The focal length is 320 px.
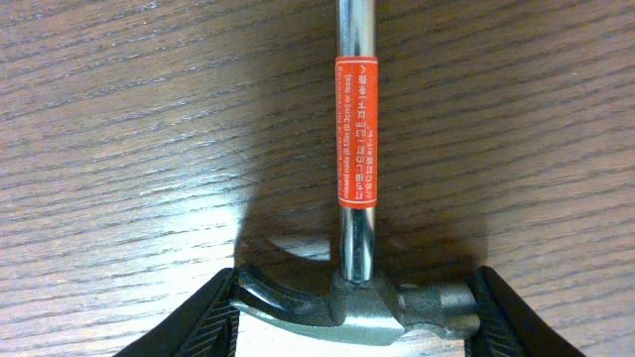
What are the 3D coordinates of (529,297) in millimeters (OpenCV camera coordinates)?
(66, 37, 99)

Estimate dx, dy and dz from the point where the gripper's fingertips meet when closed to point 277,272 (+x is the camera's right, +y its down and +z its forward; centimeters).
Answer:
(-1.1, -0.5, 0.5)

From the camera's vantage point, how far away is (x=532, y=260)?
9.5 cm

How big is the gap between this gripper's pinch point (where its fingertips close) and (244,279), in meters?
0.021

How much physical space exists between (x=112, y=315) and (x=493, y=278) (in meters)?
0.118

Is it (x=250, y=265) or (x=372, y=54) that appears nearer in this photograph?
(x=372, y=54)

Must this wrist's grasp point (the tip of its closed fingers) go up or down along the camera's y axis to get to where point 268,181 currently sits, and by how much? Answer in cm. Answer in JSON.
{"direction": "up", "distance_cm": 3.3}

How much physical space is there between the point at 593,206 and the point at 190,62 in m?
0.119

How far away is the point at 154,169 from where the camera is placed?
0.306 ft

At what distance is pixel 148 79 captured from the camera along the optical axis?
87mm

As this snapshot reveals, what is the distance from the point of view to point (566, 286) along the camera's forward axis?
97 mm

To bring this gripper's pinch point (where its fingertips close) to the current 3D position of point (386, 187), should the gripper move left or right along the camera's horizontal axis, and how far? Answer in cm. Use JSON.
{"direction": "right", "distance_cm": 2.1}

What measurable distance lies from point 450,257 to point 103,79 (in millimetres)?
111

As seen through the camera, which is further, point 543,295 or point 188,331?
point 543,295

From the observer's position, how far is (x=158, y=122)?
0.295 feet

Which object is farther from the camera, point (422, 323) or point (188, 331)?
point (422, 323)

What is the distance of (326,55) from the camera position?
0.083 m

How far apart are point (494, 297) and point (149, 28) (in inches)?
4.21

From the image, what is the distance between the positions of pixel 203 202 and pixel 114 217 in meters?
0.029

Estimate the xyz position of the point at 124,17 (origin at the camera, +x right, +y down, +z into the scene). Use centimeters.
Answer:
(-5.0, -4.2, 8.3)

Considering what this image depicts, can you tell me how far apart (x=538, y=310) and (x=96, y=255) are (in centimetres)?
14.1

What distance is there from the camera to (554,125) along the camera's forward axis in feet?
0.279

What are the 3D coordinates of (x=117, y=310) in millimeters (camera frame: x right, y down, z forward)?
(-66, 45, 107)

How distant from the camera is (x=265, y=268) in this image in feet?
0.329

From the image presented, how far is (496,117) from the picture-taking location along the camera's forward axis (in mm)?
85
